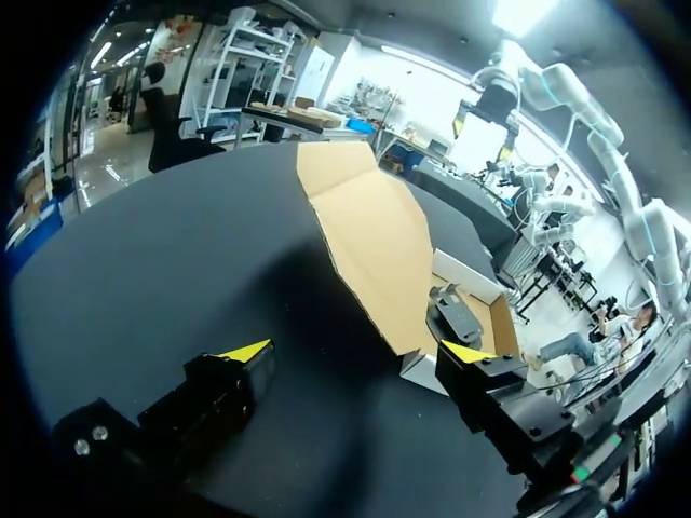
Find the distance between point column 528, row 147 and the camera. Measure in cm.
284.3 centimetres
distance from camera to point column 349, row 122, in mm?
1741 millimetres
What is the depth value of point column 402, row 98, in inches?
141.6 inches
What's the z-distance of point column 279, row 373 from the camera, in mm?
156 millimetres
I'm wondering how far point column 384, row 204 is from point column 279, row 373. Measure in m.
0.194 metres
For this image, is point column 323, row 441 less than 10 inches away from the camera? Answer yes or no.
yes
